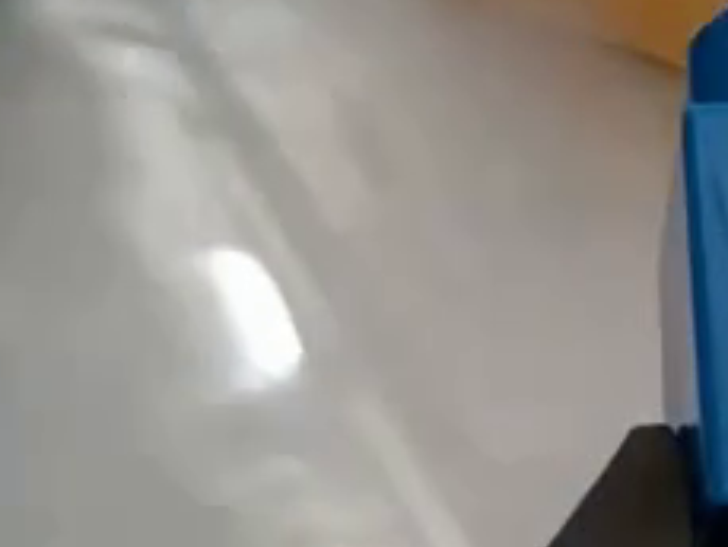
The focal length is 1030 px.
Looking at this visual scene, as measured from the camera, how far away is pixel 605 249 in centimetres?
27.2

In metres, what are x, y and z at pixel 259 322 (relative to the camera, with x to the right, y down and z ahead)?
(-0.024, 0.012, 0.262)

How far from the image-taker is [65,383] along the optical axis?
253mm

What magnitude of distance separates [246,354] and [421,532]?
0.224 feet

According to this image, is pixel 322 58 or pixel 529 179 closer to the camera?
pixel 529 179

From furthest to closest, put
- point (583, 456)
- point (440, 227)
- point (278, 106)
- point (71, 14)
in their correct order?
point (71, 14) → point (278, 106) → point (440, 227) → point (583, 456)

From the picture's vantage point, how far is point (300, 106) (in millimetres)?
341

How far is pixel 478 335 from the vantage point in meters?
0.251

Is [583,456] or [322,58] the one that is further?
[322,58]

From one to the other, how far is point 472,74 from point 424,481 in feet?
0.571

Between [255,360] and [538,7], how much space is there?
0.193 meters

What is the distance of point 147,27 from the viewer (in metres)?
0.392

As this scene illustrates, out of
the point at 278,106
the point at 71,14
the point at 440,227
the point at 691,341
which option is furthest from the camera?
the point at 71,14

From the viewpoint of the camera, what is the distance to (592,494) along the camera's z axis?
8.4 centimetres

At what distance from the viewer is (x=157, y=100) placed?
1.152 ft

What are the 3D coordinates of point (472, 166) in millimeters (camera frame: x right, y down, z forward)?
(33, -31, 306)

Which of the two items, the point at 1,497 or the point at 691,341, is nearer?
the point at 691,341

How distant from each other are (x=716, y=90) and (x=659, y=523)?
0.177 ft

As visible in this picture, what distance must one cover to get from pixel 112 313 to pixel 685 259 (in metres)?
0.199

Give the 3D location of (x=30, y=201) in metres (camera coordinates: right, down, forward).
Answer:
(-0.090, -0.019, 0.311)

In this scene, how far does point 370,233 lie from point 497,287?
0.041 meters

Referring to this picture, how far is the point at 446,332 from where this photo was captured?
0.252 metres

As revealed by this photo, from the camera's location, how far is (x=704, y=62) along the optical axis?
0.113m
